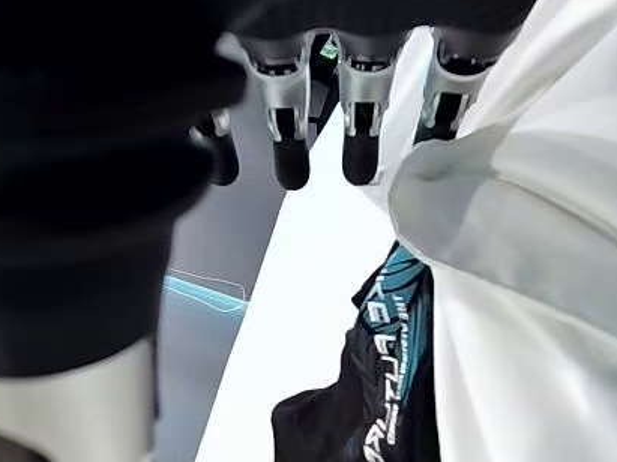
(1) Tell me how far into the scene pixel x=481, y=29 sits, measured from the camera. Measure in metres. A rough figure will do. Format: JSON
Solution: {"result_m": 0.09}
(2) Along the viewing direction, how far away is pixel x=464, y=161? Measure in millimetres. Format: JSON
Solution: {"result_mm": 195}
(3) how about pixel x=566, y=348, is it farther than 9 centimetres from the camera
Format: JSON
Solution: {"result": true}
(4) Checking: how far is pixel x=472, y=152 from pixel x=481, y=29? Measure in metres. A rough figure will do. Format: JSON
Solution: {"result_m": 0.11}
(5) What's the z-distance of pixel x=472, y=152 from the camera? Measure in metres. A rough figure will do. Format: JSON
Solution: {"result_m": 0.20}
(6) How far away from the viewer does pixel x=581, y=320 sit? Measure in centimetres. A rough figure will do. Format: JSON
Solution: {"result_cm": 14}
